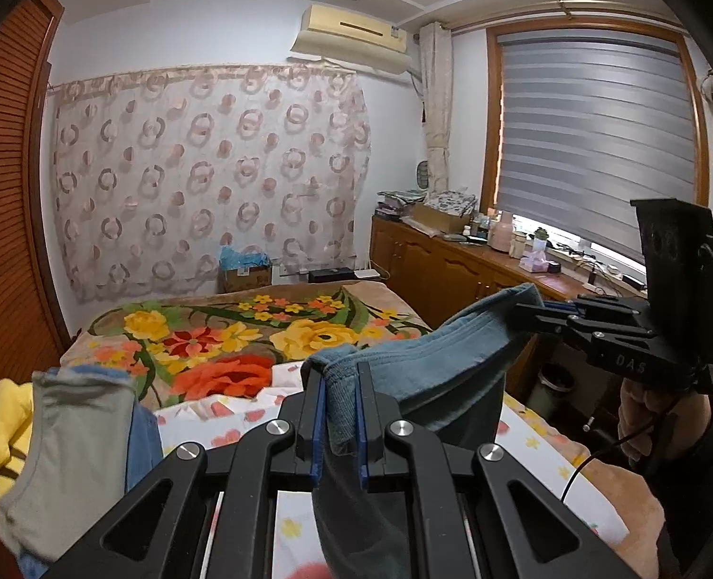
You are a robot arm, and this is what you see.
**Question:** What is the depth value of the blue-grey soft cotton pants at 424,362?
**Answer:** approximately 0.141 metres

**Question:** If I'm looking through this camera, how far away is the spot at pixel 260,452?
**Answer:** approximately 0.063 metres

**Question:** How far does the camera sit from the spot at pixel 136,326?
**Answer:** approximately 0.865 metres

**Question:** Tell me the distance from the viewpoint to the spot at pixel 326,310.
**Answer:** approximately 1.228 metres

